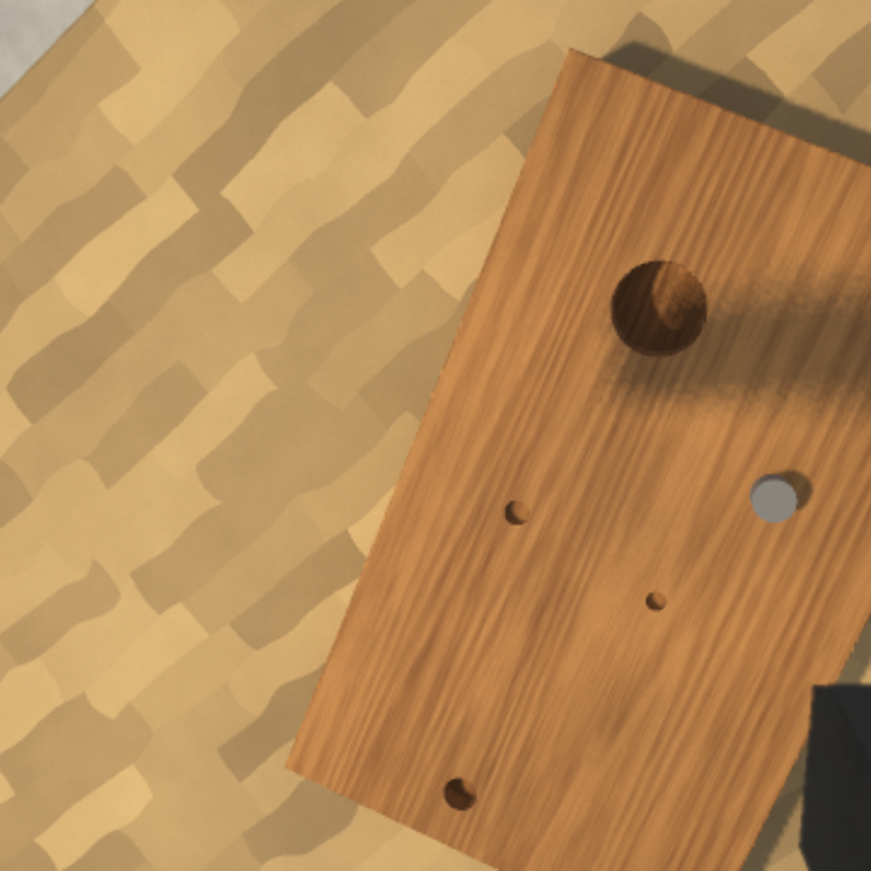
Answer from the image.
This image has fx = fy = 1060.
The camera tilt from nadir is 15°.
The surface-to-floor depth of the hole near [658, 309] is 2 cm.
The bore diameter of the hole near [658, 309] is 2 cm.
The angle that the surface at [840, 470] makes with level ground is 0°.
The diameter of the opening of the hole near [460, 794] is 1 cm.
